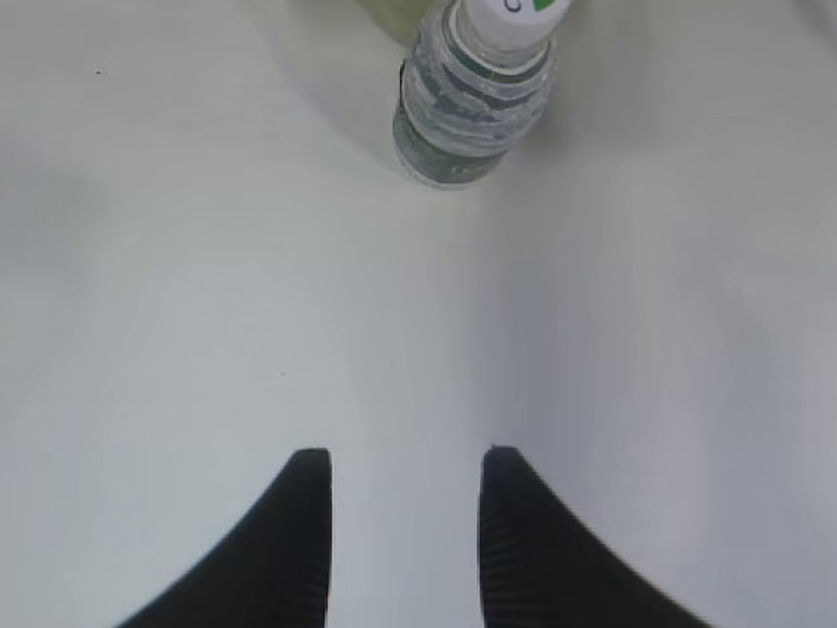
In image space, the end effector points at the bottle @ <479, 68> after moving up.
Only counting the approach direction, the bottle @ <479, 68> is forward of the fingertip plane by 6.6 inches.
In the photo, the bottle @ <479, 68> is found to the right of the gripper.
